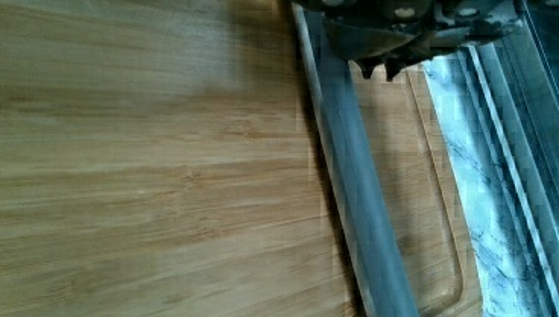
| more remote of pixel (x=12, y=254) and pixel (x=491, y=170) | Pixel (x=491, y=170). |
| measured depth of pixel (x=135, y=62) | 13.4 cm. |
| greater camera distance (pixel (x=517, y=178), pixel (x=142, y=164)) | Pixel (x=517, y=178). |
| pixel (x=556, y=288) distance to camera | 27.5 cm. |
